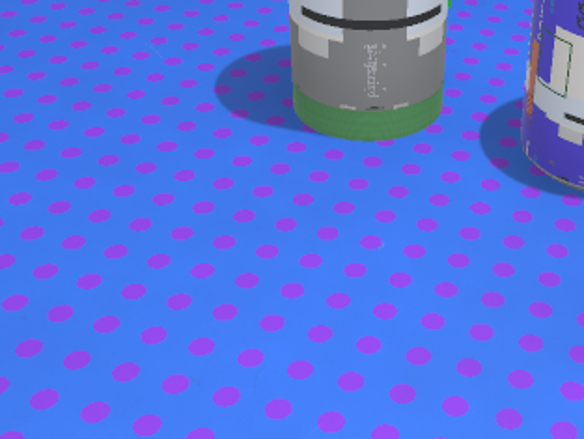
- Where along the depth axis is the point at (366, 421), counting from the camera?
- About 0.296 meters from the camera.
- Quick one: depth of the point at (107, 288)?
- About 0.351 meters.
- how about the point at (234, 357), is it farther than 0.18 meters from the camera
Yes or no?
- Yes
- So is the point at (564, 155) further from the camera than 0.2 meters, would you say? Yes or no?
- Yes
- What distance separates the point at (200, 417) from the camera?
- Roughly 0.303 meters from the viewpoint.
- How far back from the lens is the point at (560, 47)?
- 0.351 meters, roughly.
